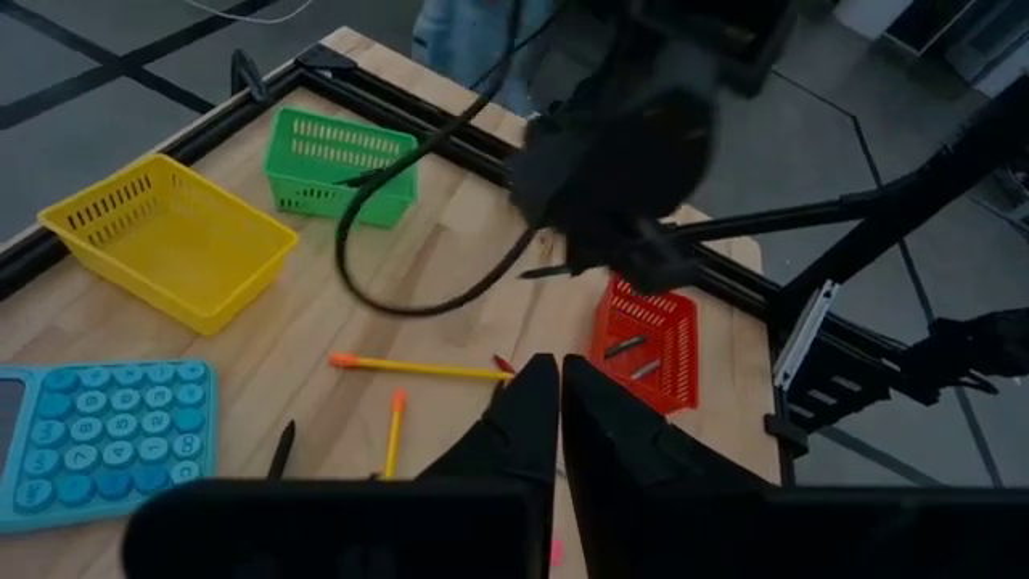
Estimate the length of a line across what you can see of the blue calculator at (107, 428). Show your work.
Actual span ≈ 10.7 cm
Opposite edges: (105, 363), (110, 516)
Span in the image = √((110 - 105)² + (516 - 363)²) = 153 px
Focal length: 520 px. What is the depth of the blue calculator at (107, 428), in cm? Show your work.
Depth = focal length · actual span / span in the image = 520 · 10.7 / 153 = 36.4 cm
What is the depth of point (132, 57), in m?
1.813
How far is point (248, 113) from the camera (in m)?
0.597
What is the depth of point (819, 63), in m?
5.003
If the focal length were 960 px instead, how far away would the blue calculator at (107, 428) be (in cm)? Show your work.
Depth = focal length · actual span / span in the image = 960 · 10.7 / 153 = 67.1 cm
